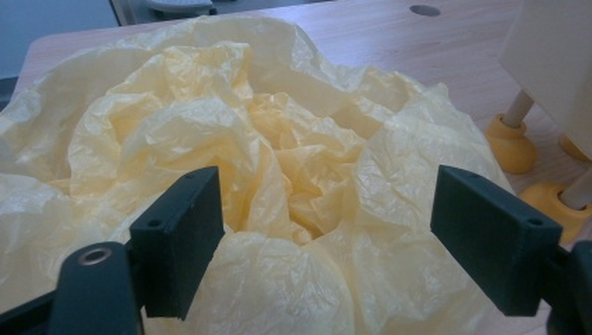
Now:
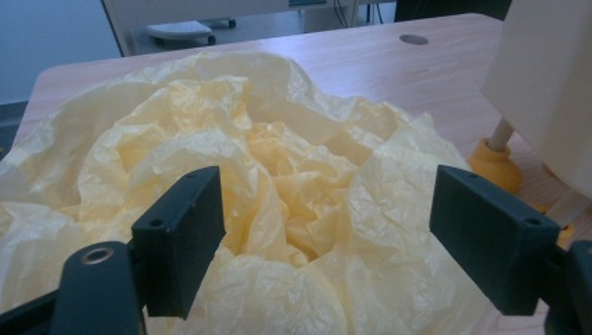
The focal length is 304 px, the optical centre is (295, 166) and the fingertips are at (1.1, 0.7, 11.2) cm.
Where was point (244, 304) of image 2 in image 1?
[243, 283]
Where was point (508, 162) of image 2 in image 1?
[524, 139]
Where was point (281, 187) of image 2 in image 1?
[284, 161]
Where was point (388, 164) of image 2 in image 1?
[401, 136]
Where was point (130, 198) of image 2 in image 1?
[123, 171]
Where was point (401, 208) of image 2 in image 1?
[413, 184]
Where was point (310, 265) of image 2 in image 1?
[314, 243]
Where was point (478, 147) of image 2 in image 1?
[492, 123]
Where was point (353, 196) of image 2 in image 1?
[362, 170]
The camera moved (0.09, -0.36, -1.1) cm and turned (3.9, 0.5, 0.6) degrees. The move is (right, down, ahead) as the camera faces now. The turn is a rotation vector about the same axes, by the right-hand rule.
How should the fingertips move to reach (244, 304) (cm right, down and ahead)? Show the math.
In image 1: (243, 283)
Lens distortion: small
Without the rotation = (243, 283) rotated by (-3.9, -0.5, -0.6) degrees = (240, 308)
Parallax in x = 240 - 244 = -4 px, too small to triangulate
Depth ≈ 12.1 cm
Right of the camera = (x - centre x) * depth / focal length = (244 - 295) * 12.1 / 304 = -2.0 cm
Down from the camera = (y - centre y) * depth / focal length = (304 - 166) * 12.1 / 304 = 5.5 cm
Offset = (right, down, depth) - fingertips = (-2.0, 5.5, 12.1) - (1.1, 0.7, 11.2) = (-3.1, 4.8, 0.9) cm
Between the fingers? no
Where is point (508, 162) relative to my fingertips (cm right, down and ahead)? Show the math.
In image 1: (524, 139)
Lens distortion: small
Without the rotation = (524, 139) rotated by (-3.9, -0.5, -0.6) degrees = (519, 158)
Parallax in x = 519 - 508 = 11 px
Pixels from centre = 519 - 295 = 224 px
Depth = (focal length * move right - pixels from centre * move ahead) / parallax = (304 * 0.09 - 224 * (-1.1)) / 11 = (27.36 - (-246.4)) / 11 = 273.76 / 11 = 24.9 cm
Right of the camera ≈ 17.7 cm
Down from the camera ≈ -0.4 cm
Offset = (right, down, depth) - fingertips = (17.7, -0.4, 24.9) - (1.1, 0.7, 11.2) = (16.6, -1.1, 13.7) cm
Between the fingers? no
